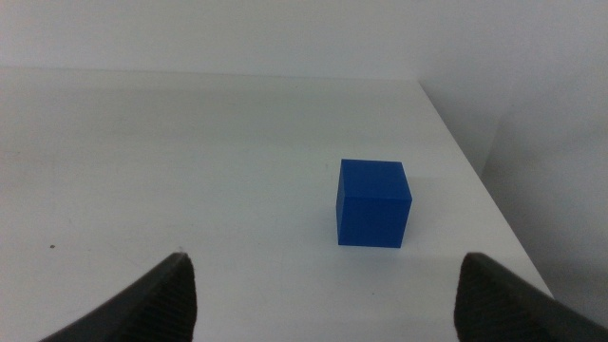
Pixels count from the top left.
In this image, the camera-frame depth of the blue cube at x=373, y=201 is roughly 12 in.
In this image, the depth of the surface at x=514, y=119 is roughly 25 in.
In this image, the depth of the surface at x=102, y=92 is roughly 21 in.
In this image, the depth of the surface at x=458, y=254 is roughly 13 in.
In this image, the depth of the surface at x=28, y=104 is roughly 20 in.
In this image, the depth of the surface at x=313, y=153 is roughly 18 in.
